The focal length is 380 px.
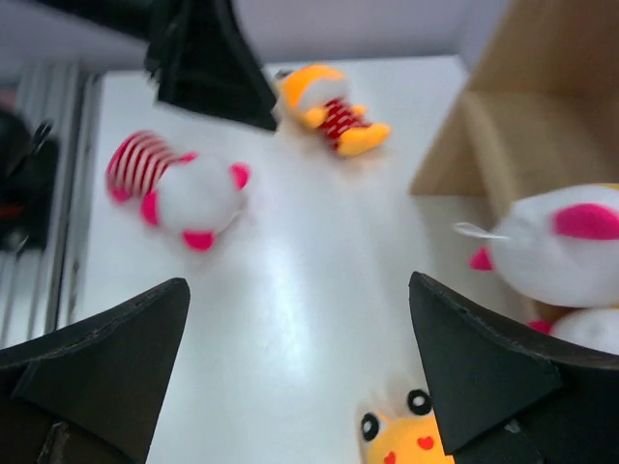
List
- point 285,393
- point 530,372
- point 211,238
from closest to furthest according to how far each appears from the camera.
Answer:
point 530,372 → point 285,393 → point 211,238

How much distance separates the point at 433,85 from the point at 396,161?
221 mm

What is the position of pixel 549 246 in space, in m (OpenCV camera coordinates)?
(0.153, 0.008, 0.243)

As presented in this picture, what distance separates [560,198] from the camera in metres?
0.245

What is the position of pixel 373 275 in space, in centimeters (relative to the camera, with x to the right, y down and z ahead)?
(8.8, 5.8, 54.3)

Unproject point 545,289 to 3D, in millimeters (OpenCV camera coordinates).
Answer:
(158, 37, 257)

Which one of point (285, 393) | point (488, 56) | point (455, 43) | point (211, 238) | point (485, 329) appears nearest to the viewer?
point (485, 329)

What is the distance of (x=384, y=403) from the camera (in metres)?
0.464

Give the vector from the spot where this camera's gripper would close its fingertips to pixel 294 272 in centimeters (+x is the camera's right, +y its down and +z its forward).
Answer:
(-1.8, 3.3, 38.6)

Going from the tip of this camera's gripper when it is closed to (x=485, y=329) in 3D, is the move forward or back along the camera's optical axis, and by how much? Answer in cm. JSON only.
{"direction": "back", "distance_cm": 6.0}

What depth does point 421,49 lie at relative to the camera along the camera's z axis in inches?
31.83

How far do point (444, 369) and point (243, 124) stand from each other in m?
0.227

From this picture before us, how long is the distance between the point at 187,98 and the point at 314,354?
1.126ft

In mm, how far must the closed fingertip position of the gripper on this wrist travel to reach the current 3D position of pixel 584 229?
183

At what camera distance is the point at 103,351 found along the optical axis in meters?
0.088

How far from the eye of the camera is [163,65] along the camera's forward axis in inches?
9.64

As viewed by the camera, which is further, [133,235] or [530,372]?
[133,235]

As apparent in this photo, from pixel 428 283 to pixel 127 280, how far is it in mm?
478

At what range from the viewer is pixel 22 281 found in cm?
49.3

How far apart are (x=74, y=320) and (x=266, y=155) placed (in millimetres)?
362

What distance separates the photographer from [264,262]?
0.538 meters

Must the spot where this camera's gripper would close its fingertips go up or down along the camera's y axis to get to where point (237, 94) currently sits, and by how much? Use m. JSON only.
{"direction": "up", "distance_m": 0.118}

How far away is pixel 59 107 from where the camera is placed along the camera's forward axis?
25.09 inches

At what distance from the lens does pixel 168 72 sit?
245 mm

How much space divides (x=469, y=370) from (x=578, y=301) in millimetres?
206

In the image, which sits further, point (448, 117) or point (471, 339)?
point (448, 117)
